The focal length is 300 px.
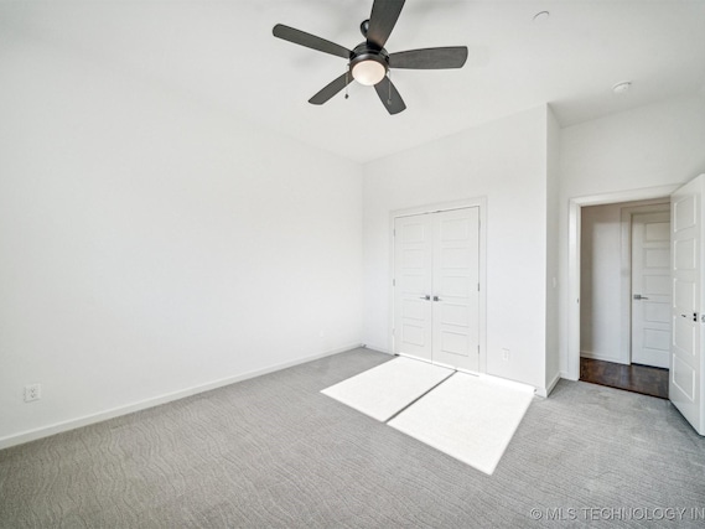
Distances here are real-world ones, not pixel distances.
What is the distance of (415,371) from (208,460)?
2.45m

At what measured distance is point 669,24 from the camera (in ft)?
6.61

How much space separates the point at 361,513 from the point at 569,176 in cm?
393

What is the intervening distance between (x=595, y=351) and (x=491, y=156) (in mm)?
3233

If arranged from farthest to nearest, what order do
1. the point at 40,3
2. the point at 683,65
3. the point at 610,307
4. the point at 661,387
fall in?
the point at 610,307 → the point at 661,387 → the point at 683,65 → the point at 40,3

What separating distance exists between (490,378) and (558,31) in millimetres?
3248

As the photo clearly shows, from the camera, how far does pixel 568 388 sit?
3.22 meters

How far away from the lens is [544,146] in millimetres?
3066

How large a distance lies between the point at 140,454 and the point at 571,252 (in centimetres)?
451

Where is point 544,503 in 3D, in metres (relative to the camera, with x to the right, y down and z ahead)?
(1.08, 1.35, 1.68)

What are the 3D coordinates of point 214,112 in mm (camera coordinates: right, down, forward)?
(-1478, -1641, 3322)

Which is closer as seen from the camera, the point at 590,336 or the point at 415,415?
the point at 415,415

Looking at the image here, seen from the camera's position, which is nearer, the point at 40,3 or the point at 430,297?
the point at 40,3

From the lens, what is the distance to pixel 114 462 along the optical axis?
213 cm

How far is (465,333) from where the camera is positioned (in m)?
3.72

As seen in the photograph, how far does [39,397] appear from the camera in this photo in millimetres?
2411

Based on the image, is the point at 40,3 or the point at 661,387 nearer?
the point at 40,3

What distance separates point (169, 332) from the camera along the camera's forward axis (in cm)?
303

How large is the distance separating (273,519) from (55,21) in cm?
353

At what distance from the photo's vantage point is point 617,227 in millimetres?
4081

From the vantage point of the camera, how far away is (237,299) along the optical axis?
353 centimetres

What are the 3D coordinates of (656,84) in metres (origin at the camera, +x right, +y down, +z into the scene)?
(2.77, -1.64, 2.70)

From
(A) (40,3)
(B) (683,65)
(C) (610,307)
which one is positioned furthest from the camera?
(C) (610,307)
